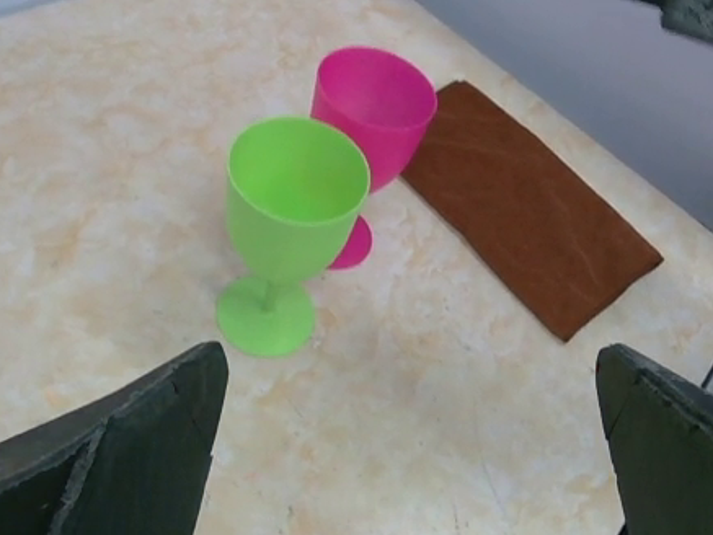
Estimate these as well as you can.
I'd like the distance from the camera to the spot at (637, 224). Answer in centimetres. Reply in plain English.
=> The depth of the spot at (637, 224) is 66.6 centimetres.
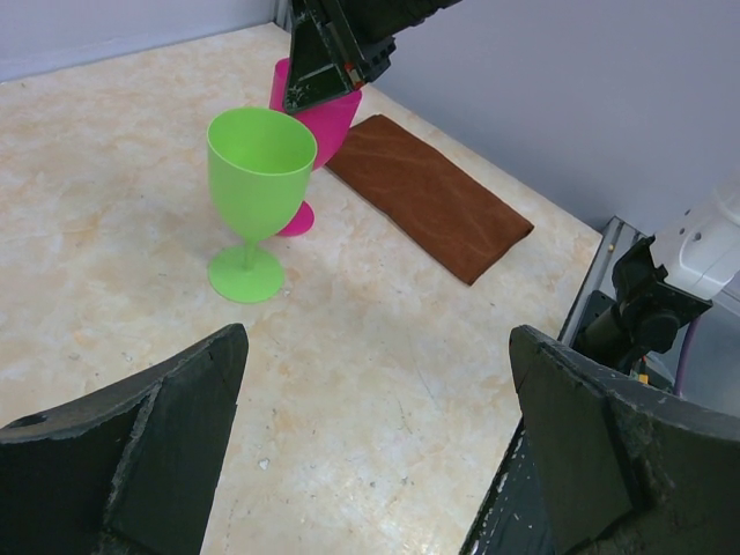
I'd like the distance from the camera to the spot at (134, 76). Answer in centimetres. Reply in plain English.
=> The depth of the spot at (134, 76) is 61.3 centimetres.
